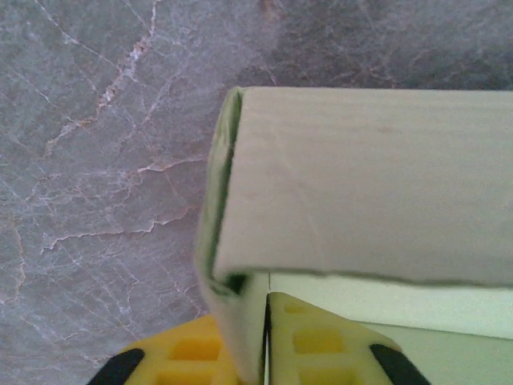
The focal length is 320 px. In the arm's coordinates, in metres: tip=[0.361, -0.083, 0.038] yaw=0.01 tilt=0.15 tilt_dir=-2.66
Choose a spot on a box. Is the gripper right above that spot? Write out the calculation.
Box: pixel (358, 202)
Where the gripper would land: (265, 253)
Offset right in the image ≈ 0.021 m
Offset up in the image ≈ 0.048 m
Image right, in the arm's axes = (cos(yaw), sin(yaw)) = (cos(0.01), sin(0.01)) = (1.000, 0.010)
Image up, in the arm's axes = (-sin(yaw), cos(yaw)) = (-0.010, 1.000)
Move = offset right · image right + offset up · image up = 0.021 · (1.000, 0.010) + 0.048 · (-0.010, 1.000) = (0.021, 0.048) m
Target = tip + move = (0.361, -0.083) + (0.021, 0.048) = (0.382, -0.035) m
Distance to move = √(0.021² + 0.048²) = 0.052 m
Lined up (within 0.02 m)? 0.052 ≥ 0.02, so no
